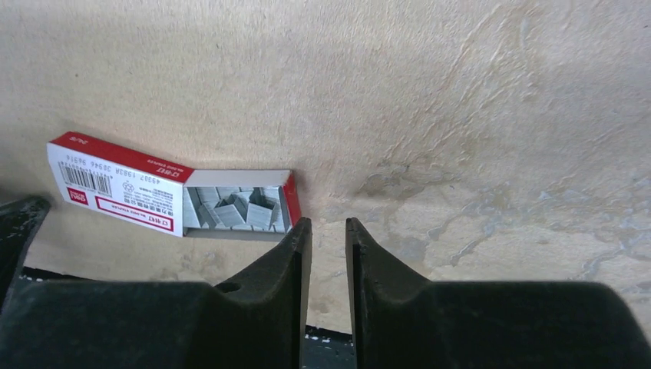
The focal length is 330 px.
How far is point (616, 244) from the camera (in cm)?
15.2
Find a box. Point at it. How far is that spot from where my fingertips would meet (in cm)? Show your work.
Where the fingertips would meet: at (328, 224), depth: about 15.0 cm
Box: at (115, 189), depth: about 16.9 cm
Ahead = object depth - fingertip depth = 16.9 - 15.0 = 1.9 cm
Right of the fingertips: about -10.9 cm
Down from the fingertips: about -1.5 cm
Distance = sqrt(ahead^2 + right^2 + down^2) = sqrt(1.9^2 + (-10.9)^2 + (-1.5)^2) = 11.2 cm
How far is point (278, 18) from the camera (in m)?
0.124
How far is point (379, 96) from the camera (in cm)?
13.4
